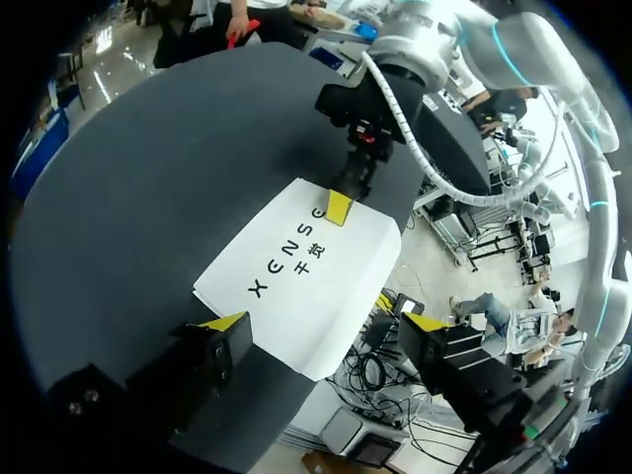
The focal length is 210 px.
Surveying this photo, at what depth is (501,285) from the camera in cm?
226.2

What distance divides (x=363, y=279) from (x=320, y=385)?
3.061 feet

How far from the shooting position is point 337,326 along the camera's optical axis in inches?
6.91

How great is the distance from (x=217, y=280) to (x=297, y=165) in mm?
230

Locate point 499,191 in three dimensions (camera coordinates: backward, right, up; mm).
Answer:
(-1321, 1544, 469)

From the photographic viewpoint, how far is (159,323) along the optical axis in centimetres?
18.3

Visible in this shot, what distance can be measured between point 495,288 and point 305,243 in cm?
309.6

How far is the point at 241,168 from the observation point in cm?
28.7

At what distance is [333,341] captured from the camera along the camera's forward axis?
0.170m

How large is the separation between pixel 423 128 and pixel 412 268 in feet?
3.205

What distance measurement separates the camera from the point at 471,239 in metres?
1.429

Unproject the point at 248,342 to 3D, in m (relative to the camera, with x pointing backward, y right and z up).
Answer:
(-0.102, -0.043, -0.055)

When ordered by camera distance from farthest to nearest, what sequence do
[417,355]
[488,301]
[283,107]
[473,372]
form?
[488,301] > [283,107] > [417,355] > [473,372]

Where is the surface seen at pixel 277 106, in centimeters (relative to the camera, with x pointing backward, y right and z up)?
(-35.5, -9.7, 28.6)

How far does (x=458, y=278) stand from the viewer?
5.600ft

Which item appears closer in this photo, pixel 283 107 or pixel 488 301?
pixel 283 107

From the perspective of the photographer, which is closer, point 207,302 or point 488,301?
point 207,302

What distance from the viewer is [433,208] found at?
1.612 m

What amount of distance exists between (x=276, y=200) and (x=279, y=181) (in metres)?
0.075

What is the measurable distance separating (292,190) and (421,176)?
1.298 ft

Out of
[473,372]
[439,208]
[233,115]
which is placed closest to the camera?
[473,372]

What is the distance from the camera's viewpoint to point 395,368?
990mm

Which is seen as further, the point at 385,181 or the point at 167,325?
the point at 385,181
